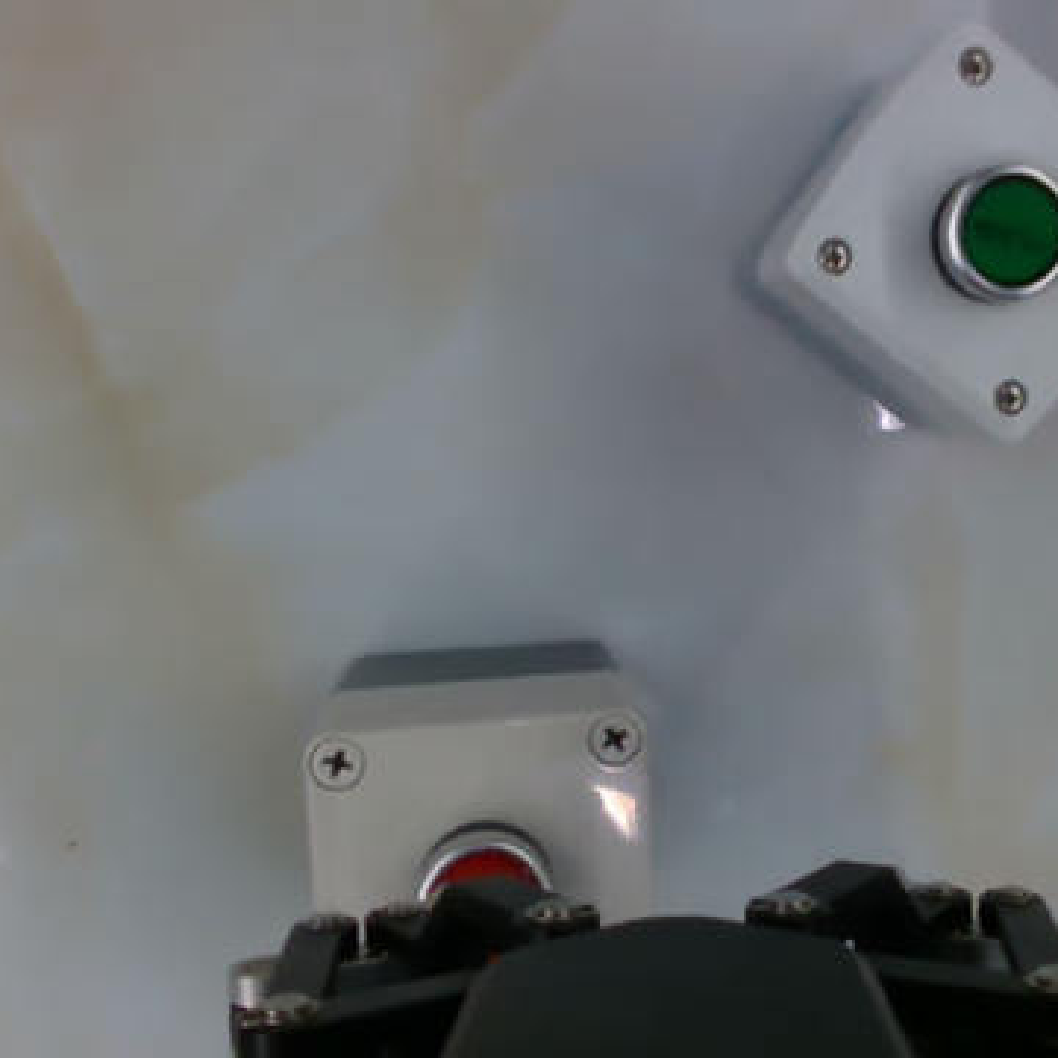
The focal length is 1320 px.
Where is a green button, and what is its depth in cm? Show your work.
Pixel: (1012, 233)
Edge pixels: (990, 281), (1039, 184)
Size in pixels = √((1039 − 990)² + (281 − 184)²) = 109 px
Actual size ≈ 2.3 cm
Depth = focal length × actual size / size in pixels = 1320 × 2.3 / 109 = 27.9 cm
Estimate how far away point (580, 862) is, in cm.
29.9
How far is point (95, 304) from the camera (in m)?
0.349
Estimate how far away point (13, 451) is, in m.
0.351
